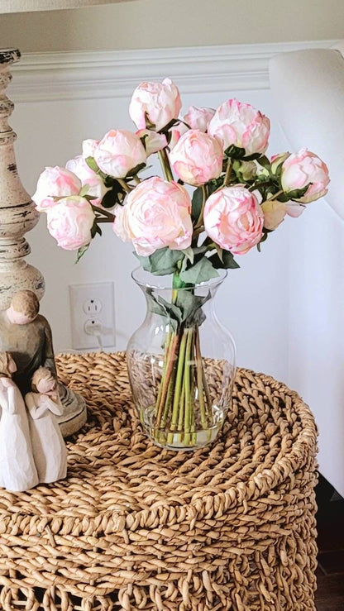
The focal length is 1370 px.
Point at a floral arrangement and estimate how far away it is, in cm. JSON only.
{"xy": [177, 212], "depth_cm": 154.9}
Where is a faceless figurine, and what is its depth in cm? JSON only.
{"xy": [46, 427], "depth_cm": 164.7}
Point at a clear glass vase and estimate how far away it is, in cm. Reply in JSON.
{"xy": [181, 362], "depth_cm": 170.6}
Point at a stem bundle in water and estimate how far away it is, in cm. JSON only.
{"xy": [182, 390], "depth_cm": 171.8}
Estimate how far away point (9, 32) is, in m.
2.275
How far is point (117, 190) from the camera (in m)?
1.654
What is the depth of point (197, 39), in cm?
234.6
